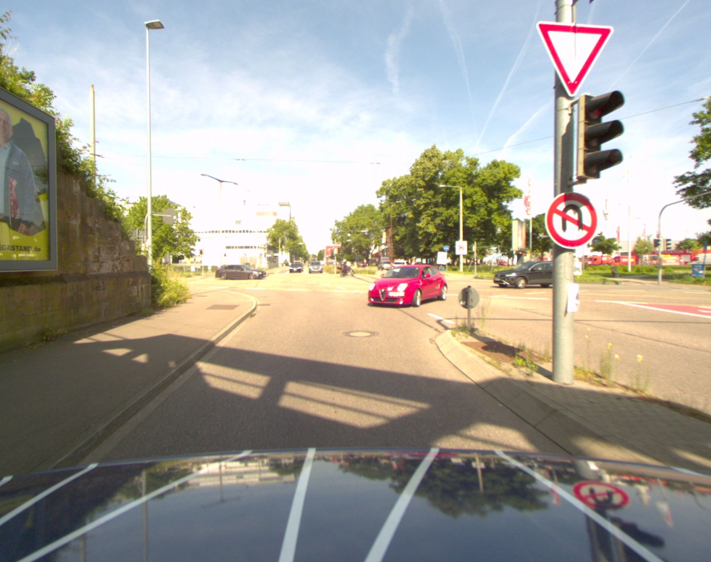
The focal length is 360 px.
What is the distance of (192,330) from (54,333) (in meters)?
2.73

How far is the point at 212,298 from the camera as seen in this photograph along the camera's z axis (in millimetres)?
16218

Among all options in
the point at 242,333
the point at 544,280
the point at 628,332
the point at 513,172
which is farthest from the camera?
the point at 513,172

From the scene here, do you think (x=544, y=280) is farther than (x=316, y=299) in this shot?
Yes

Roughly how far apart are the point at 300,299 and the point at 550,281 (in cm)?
1426

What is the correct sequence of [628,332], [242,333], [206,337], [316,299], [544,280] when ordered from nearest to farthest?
[206,337] < [242,333] < [628,332] < [316,299] < [544,280]

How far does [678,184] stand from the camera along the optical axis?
28238mm

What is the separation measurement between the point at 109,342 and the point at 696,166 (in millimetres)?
36604

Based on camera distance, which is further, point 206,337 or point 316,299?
point 316,299

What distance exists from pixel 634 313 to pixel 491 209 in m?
51.3

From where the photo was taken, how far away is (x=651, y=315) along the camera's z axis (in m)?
12.1

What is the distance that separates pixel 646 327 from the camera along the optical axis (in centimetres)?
1002

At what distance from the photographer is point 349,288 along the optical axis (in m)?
21.5

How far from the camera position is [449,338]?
7.03 metres

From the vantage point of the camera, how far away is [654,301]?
16122 mm

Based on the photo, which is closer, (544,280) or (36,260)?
(36,260)

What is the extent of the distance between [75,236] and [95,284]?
1207 mm

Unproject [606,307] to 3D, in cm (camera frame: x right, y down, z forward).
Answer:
(852, 89, 1379)

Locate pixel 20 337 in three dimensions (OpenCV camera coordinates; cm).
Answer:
(-569, 96, 556)

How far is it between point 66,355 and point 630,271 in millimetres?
48278

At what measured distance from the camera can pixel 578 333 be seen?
9081mm

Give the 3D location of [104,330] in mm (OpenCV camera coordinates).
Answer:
(-5894, 1157, 7902)

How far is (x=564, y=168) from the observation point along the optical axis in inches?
1568
